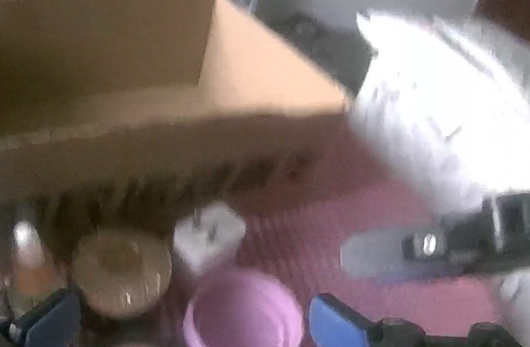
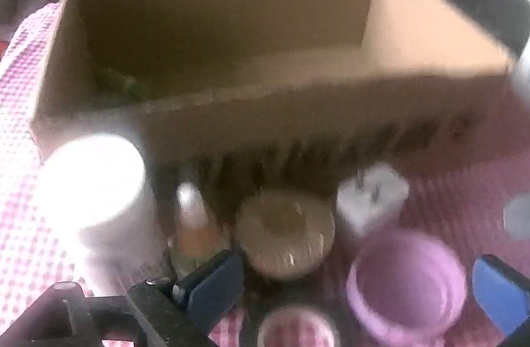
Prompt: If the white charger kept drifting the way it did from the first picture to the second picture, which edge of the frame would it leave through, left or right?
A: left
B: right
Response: B

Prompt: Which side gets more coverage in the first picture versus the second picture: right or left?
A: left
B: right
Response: B

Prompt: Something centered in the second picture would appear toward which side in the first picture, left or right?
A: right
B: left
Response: B

